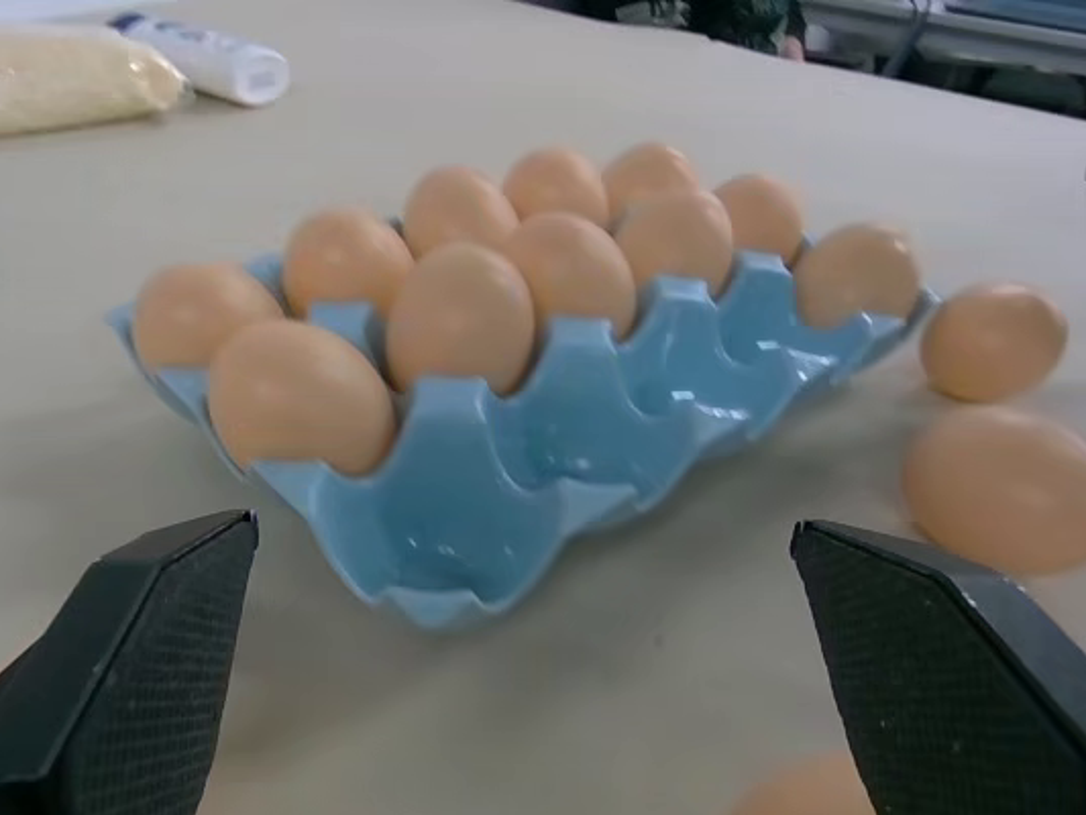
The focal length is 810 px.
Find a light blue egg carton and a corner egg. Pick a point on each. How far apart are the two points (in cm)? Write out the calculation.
Light blue egg carton: at (492, 479), depth ~ 18.3 cm
Corner egg: at (296, 396), depth ~ 17.4 cm
Difference in the image plane ~ 4.6 cm
Depth difference = 18.3 - 17.4 = 0.9 cm
Total distance = sqrt(difference in the image plane**2 + depth difference**2) = sqrt(4.6**2 + 0.9**2) = 4.7 cm
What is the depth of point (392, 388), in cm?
21.1
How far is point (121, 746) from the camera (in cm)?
6.5
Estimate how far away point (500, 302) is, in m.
0.202
